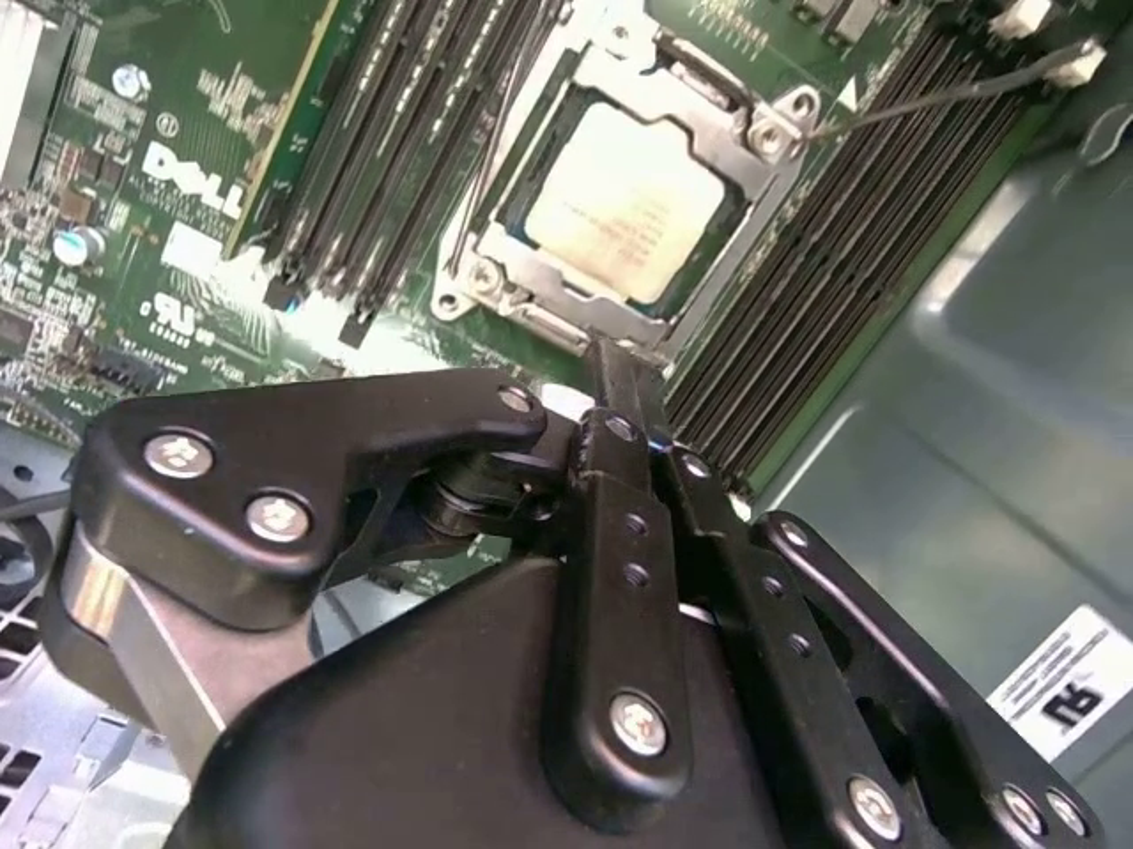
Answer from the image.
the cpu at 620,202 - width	4.3 cm
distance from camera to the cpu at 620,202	18.6 cm
